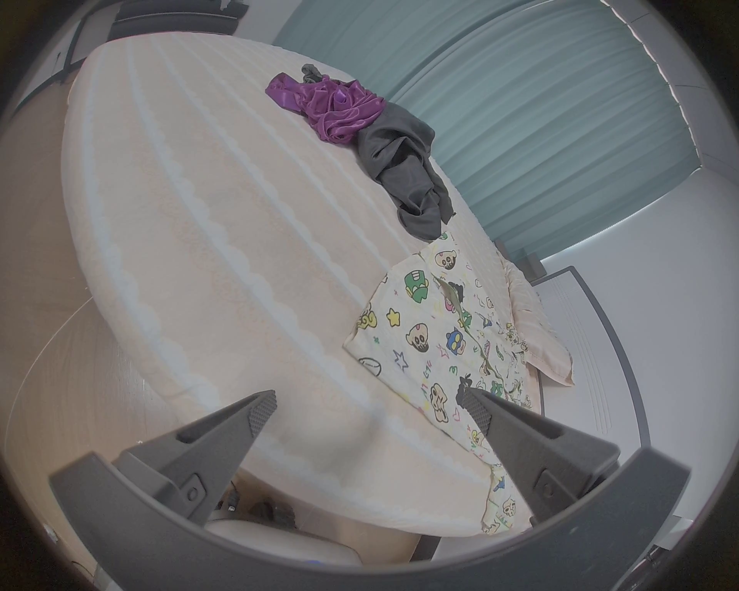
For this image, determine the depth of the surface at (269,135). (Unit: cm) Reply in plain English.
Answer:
The distance from the camera to the surface at (269,135) is 21 cm.
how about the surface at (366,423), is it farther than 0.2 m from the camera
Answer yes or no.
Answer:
no
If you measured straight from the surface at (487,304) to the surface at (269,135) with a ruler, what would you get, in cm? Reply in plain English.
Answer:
The segment joining the surface at (487,304) and the surface at (269,135) has a length of 57 cm.
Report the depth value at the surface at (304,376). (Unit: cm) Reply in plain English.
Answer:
The surface at (304,376) has a depth from the camera of 14 cm.
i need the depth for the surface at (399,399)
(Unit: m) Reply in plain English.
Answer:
Relative to the camera, the surface at (399,399) sits at a depth of 0.18 m.
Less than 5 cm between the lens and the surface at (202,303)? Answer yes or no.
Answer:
no
